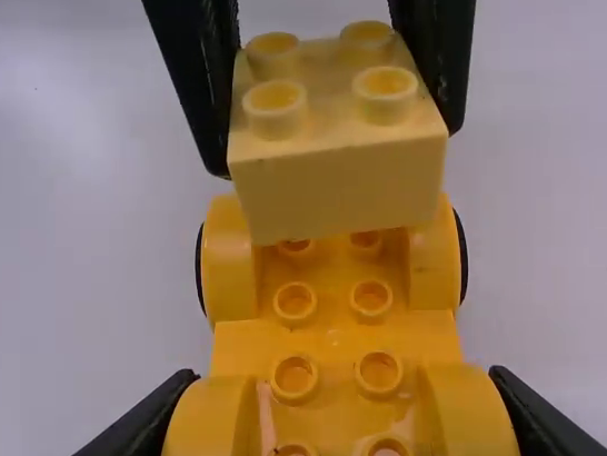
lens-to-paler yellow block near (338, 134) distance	6.7 centimeters
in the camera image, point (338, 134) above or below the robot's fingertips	above
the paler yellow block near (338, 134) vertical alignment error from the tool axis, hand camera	5.7 centimeters up
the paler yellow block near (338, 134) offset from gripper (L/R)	0.1 centimeters to the left
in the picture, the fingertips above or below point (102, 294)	below
